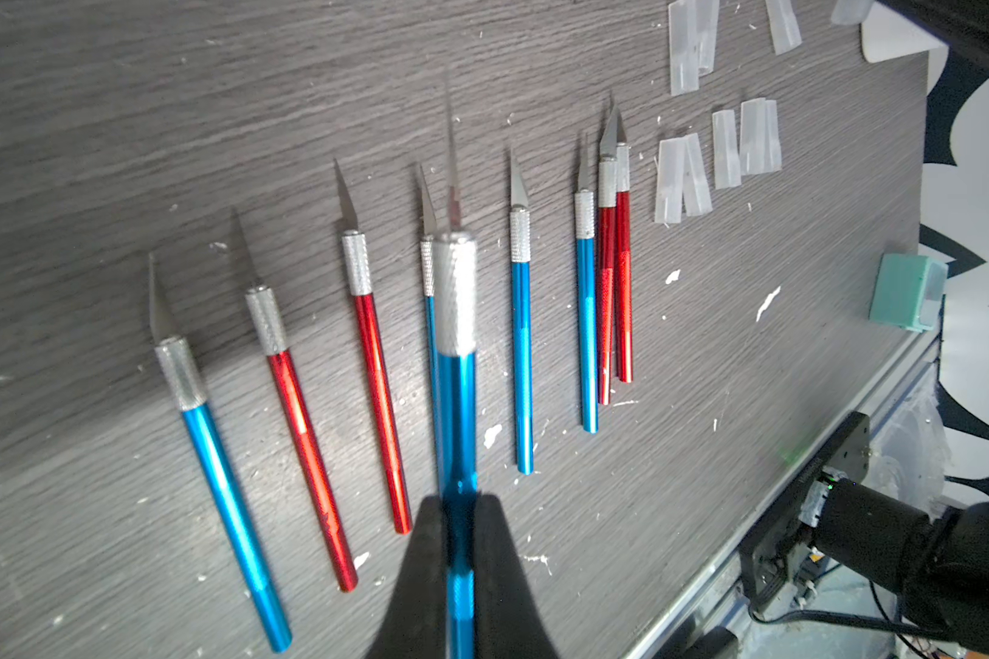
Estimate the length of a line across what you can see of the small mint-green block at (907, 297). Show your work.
True size ≈ 6.3 cm
Opposite edges: (901, 328), (916, 254)
Apparent size = √((916 − 901)² + (328 − 254)²) = 76 px
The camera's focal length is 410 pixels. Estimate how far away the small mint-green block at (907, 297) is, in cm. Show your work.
Distance from the camera = focal length × true size ÷ apparent size = 410 × 6.3 ÷ 76 = 34.0 cm
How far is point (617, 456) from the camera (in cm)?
22.9
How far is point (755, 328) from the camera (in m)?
0.280
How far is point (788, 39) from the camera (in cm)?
23.9
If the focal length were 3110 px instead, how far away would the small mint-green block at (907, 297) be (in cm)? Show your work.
Distance from the camera = focal length × true size ÷ apparent size = 3110 × 6.3 ÷ 76 = 257.8 cm
